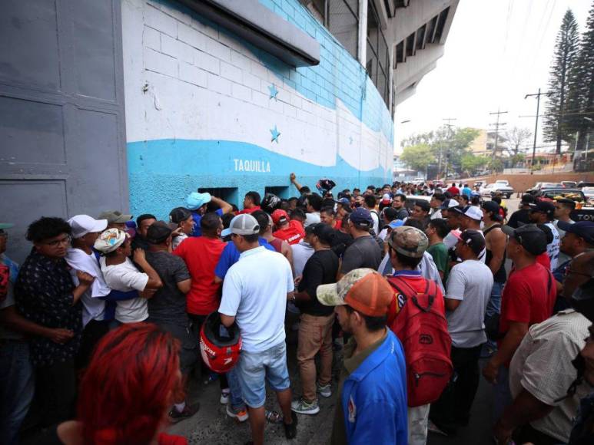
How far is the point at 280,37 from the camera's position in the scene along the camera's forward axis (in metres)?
6.24

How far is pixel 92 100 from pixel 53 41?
0.61 metres

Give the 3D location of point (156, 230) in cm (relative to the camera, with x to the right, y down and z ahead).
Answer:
(-126, 7, 279)

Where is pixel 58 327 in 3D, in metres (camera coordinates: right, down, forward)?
(-1.94, 0.85, 2.53)

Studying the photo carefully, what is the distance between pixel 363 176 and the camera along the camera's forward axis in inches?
577

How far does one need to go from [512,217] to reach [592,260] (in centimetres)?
607

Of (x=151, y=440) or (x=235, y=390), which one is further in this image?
(x=235, y=390)

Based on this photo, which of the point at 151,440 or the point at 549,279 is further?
the point at 549,279

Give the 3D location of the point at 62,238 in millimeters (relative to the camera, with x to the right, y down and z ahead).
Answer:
(-1878, 126, 2492)

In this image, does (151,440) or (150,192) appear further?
(150,192)

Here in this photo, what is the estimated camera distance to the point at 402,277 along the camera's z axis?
7.40ft

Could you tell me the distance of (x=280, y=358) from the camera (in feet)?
8.84

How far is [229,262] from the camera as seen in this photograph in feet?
9.84

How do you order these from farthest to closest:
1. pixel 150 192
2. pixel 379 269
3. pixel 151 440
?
pixel 150 192, pixel 379 269, pixel 151 440

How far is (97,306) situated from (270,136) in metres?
5.19

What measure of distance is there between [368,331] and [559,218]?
263 inches

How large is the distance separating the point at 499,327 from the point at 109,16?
5225 mm

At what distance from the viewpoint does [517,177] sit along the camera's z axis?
1698 inches

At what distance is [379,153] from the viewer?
18.9m

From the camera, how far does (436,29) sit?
88.1ft

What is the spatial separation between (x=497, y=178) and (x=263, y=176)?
54.8 metres

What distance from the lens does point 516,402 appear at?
6.56ft

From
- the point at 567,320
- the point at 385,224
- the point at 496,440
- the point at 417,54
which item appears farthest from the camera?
the point at 417,54
